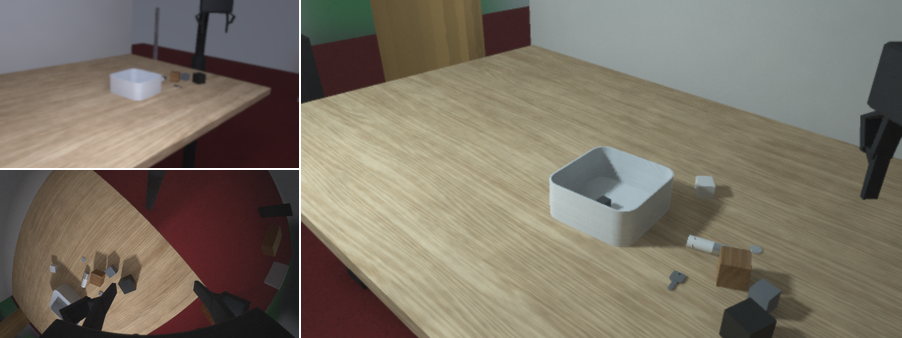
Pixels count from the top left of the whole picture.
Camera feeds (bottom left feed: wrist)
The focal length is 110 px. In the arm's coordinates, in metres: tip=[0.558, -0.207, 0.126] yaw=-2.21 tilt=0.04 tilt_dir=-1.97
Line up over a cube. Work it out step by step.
Cube: at (97, 278)
Going straight down, the gripper lands at: (148, 257)
Gap right in the image ~ -0.168 m
Gap up in the image ~ -0.057 m
Image right, in the arm's axes = (cos(yaw), sin(yaw)) = (cos(-2.21), sin(-2.21)) = (-0.597, -0.803)
Image up, in the arm's axes = (-sin(yaw), cos(yaw)) = (0.803, -0.597)
Move = gap right * image right + gap up * image up = -0.168 * (-0.597, -0.803) + (-0.057) * (0.803, -0.597) = (0.055, 0.169) m
Goal = tip + move = (0.558, -0.207) + (0.055, 0.169) = (0.613, -0.038) m
Length of the move = sqrt(0.055**2 + 0.169**2) = 0.178 m
Lined up to begin with (within 0.02 m)? 0.178 >= 0.02, so no
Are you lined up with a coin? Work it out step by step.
Coin: at (83, 259)
Going straight down, the gripper lands at: (148, 257)
Gap right in the image ~ -0.237 m
Gap up in the image ~ -0.006 m
Image right, in the arm's axes = (cos(yaw), sin(yaw)) = (cos(-2.21), sin(-2.21)) = (-0.597, -0.803)
Image up, in the arm's axes = (-sin(yaw), cos(yaw)) = (0.803, -0.597)
Move = gap right * image right + gap up * image up = -0.237 * (-0.597, -0.803) + (-0.006) * (0.803, -0.597) = (0.137, 0.194) m
Goal = tip + move = (0.558, -0.207) + (0.137, 0.194) = (0.695, -0.013) m
Length of the move = sqrt(0.137**2 + 0.194**2) = 0.237 m
Lined up (within 0.02 m)? 0.237 >= 0.02, so no
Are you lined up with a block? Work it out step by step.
Block: at (127, 284)
Going straight down, the gripper lands at: (148, 257)
Gap right in the image ~ -0.068 m
Gap up in the image ~ -0.077 m
Image right, in the arm's axes = (cos(yaw), sin(yaw)) = (cos(-2.21), sin(-2.21)) = (-0.597, -0.803)
Image up, in the arm's axes = (-sin(yaw), cos(yaw)) = (0.803, -0.597)
Move = gap right * image right + gap up * image up = -0.068 * (-0.597, -0.803) + (-0.077) * (0.803, -0.597) = (-0.021, 0.101) m
Goal = tip + move = (0.558, -0.207) + (-0.021, 0.101) = (0.537, -0.106) m
Length of the move = sqrt((-0.021)**2 + 0.101**2) = 0.103 m
Lined up (within 0.02 m)? 0.103 >= 0.02, so no
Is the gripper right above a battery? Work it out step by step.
Battery: at (85, 279)
Going straight down, the gripper lands at: (148, 257)
Gap right in the image ~ -0.232 m
Gap up in the image ~ -0.075 m
Image right, in the arm's axes = (cos(yaw), sin(yaw)) = (cos(-2.21), sin(-2.21)) = (-0.597, -0.803)
Image up, in the arm's axes = (-sin(yaw), cos(yaw)) = (0.803, -0.597)
Move = gap right * image right + gap up * image up = -0.232 * (-0.597, -0.803) + (-0.075) * (0.803, -0.597) = (0.078, 0.231) m
Goal = tip + move = (0.558, -0.207) + (0.078, 0.231) = (0.636, 0.024) m
Length of the move = sqrt(0.078**2 + 0.231**2) = 0.244 m
Lined up (within 0.02 m)? 0.244 >= 0.02, so no
